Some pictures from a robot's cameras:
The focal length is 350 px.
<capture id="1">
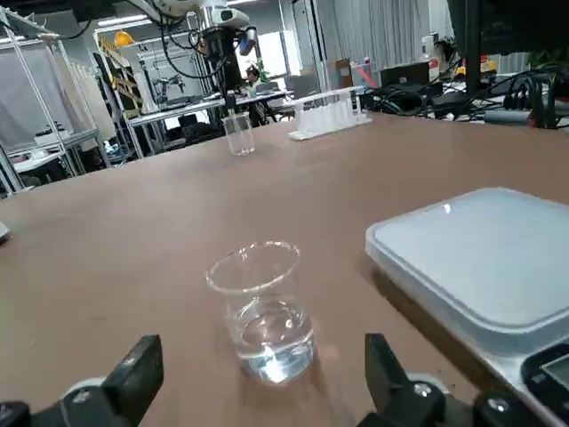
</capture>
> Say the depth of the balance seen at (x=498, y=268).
21.0 centimeters or so.
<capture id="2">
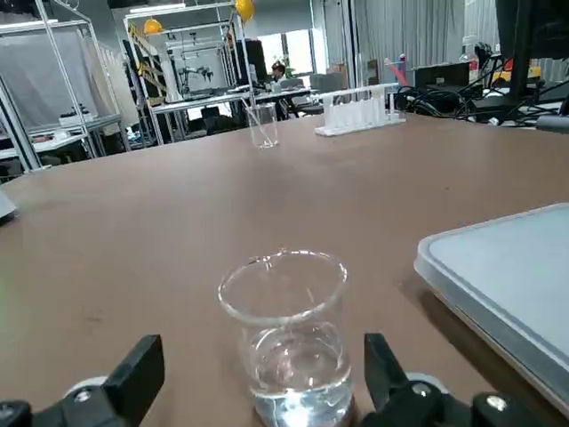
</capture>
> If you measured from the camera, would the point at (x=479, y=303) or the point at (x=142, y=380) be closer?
The point at (x=142, y=380) is nearer.
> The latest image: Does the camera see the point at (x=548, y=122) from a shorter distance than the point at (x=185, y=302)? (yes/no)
No.
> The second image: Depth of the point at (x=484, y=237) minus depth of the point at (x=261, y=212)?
Around -21.7 centimeters, I think.
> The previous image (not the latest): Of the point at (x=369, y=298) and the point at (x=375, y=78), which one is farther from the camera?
Looks like the point at (x=375, y=78).
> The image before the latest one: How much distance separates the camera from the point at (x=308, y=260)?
Depth: 34.2 centimeters.
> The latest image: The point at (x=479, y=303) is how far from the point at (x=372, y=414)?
I'd say 12.4 centimeters.
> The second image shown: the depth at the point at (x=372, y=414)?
Somewhere near 7.9 centimeters.
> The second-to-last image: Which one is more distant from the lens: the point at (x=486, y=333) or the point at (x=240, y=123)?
the point at (x=240, y=123)
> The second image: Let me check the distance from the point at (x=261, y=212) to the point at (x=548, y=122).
The distance is about 55.3 centimeters.
